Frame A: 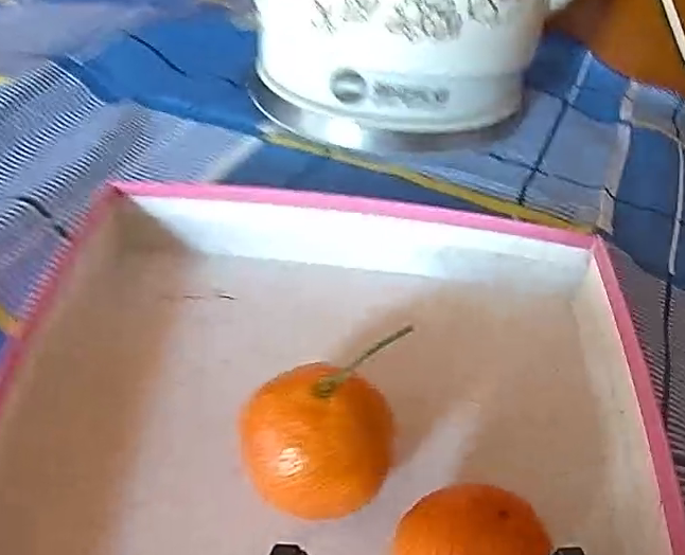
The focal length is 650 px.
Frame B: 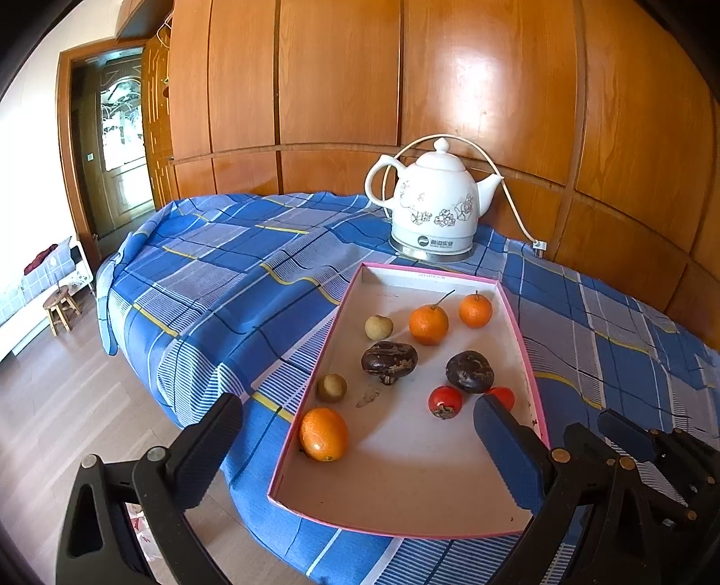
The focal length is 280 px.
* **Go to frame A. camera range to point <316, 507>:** 16 cm
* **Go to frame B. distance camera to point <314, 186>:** 72 cm
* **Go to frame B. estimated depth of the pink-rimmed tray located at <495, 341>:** 28 cm
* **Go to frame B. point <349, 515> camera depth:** 15 cm
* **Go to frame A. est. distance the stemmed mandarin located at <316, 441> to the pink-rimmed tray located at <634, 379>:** 10 cm
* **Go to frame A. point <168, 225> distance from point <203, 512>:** 11 cm
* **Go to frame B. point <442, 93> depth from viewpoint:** 42 cm
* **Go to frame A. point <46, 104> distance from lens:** 32 cm
